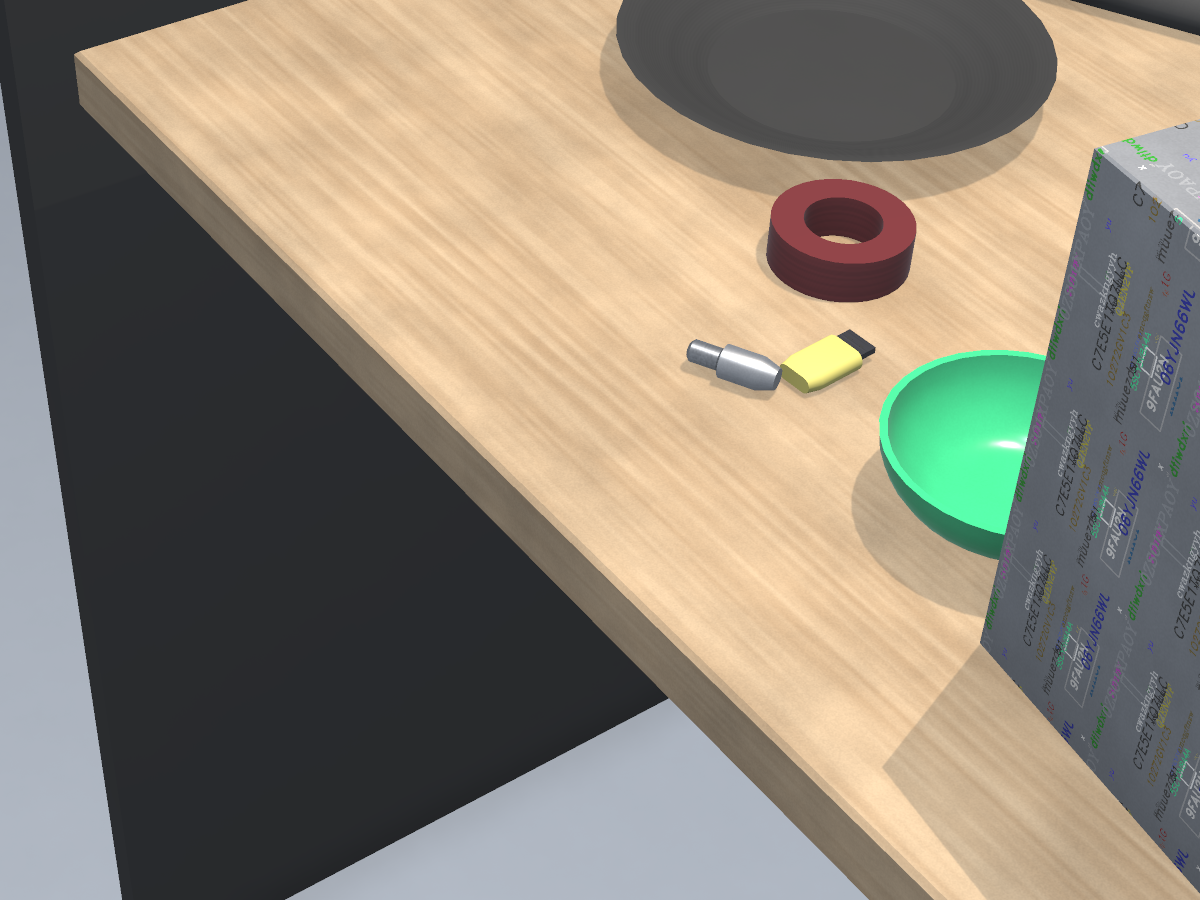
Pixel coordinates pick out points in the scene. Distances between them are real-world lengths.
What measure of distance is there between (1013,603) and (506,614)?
829 mm

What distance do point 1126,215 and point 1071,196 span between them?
1.125 feet

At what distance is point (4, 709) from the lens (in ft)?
5.464

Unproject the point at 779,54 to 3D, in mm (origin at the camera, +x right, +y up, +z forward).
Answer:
(81, 179, 1008)

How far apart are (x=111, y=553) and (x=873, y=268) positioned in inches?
21.90

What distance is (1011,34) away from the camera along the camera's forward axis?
1007mm

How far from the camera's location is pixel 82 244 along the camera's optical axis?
1115mm

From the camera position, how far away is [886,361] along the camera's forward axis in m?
0.850

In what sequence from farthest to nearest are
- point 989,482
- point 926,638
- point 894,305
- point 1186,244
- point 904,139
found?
point 904,139, point 894,305, point 989,482, point 926,638, point 1186,244

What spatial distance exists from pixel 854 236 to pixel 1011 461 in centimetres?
14.6

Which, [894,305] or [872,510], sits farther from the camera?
[894,305]

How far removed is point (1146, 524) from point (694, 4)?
1.517 feet

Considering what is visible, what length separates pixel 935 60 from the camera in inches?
39.80

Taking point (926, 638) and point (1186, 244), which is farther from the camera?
point (926, 638)

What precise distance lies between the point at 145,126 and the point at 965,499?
396 mm

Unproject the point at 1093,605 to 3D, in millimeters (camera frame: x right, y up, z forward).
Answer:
(149, -47, 671)

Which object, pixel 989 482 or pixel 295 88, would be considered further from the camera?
pixel 295 88

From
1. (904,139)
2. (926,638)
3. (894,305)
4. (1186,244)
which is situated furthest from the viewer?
(904,139)

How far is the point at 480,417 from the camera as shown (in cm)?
81.3

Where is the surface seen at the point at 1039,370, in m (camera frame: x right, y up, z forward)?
(0.159, 0.029, 0.806)

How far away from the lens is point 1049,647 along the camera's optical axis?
700 mm

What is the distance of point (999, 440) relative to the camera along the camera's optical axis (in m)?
0.809

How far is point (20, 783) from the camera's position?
1.613m
